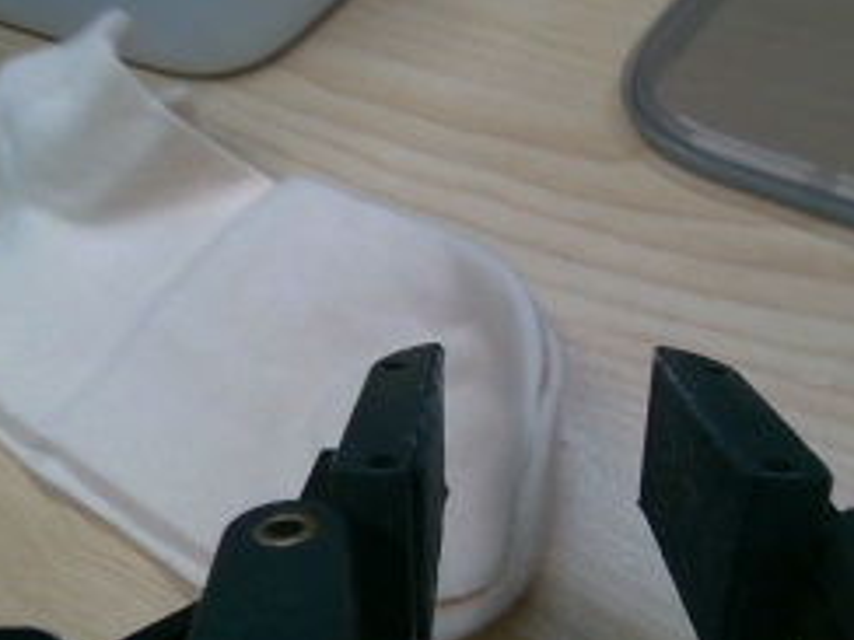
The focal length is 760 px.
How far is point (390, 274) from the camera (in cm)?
14.8
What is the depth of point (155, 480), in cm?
14.4
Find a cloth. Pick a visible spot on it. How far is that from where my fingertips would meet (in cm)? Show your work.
Where the fingertips would meet: at (545, 428), depth ≈ 11.2 cm
Cloth: at (155, 302), depth ≈ 16.4 cm
Forward = object depth − fingertip depth = 16.4 − 11.2 = 5.2 cm
Right of the fingertips ≈ -8.0 cm
Down from the fingertips ≈ -2.4 cm
Distance = √(forward² + right² + down²) = √(5.2² + (-8.0)² + (-2.4)²) = 9.8 cm
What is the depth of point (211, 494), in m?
0.133
